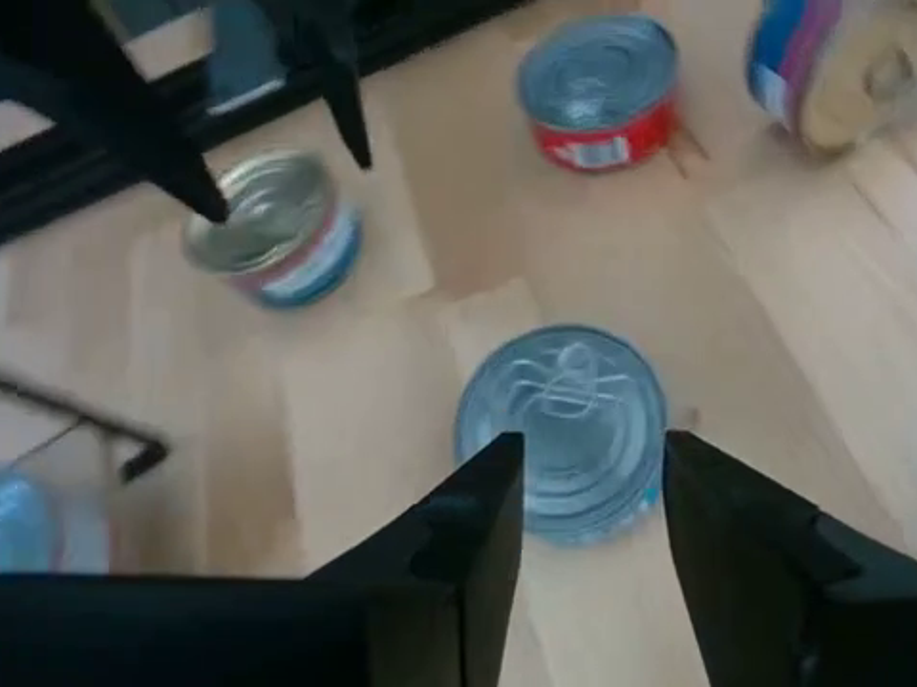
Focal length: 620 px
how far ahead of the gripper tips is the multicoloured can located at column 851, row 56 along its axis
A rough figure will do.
19 cm

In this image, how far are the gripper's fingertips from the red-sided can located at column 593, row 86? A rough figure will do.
26 cm

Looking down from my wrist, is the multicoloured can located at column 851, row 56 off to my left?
No

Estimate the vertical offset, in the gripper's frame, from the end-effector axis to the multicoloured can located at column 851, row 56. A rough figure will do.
Up by 8 cm

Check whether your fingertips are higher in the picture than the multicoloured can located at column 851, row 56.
No

